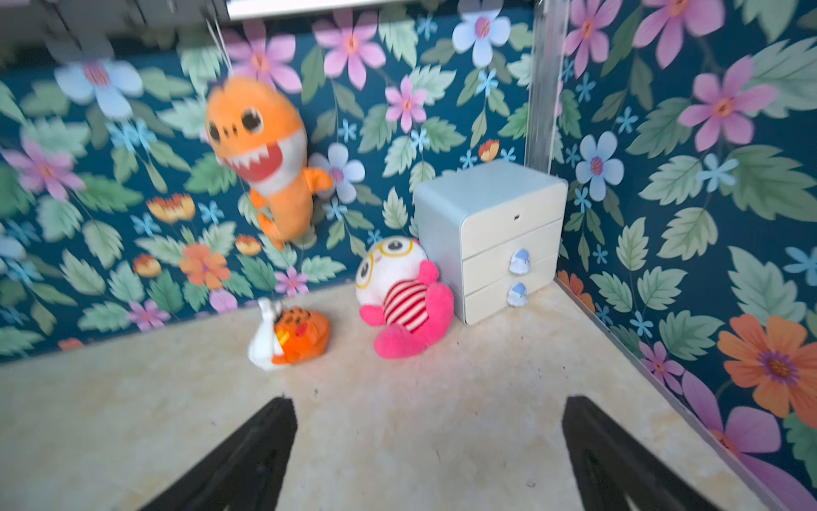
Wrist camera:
gripper advance to level with the storage box @ x=489, y=210 (metres):
0.250
the storage box @ x=489, y=210 left or right of hand:
right
